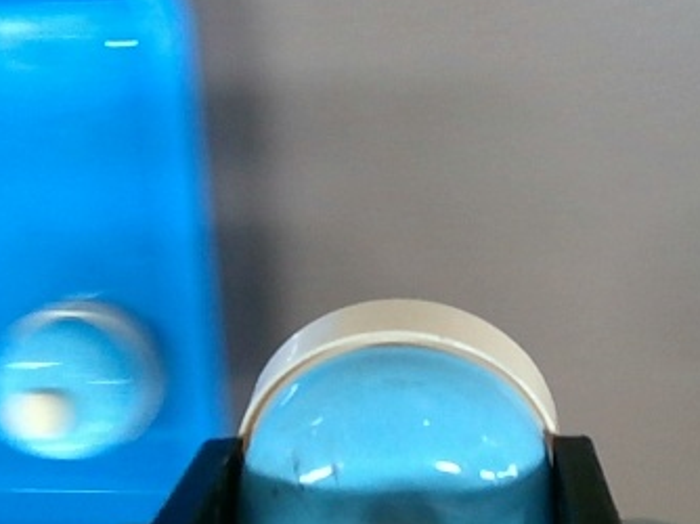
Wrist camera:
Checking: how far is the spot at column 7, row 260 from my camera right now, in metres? 0.365m
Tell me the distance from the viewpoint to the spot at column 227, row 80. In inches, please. 12.9in
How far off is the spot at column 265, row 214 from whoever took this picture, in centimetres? 34.0cm
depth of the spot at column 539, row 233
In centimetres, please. 32.3cm
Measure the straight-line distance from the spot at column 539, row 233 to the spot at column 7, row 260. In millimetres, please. 225mm
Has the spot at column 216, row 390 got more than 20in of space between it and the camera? no
